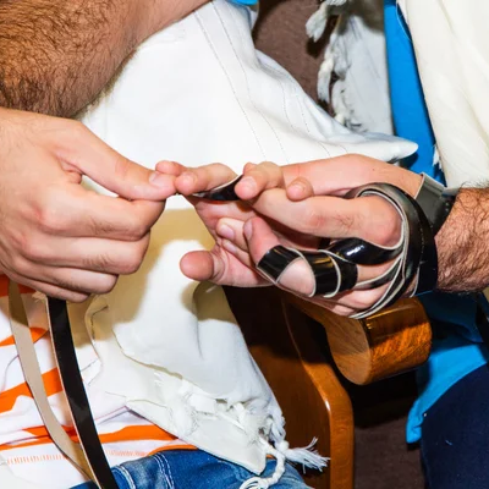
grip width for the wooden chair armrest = 2.0 in
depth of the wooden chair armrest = 34.3 in
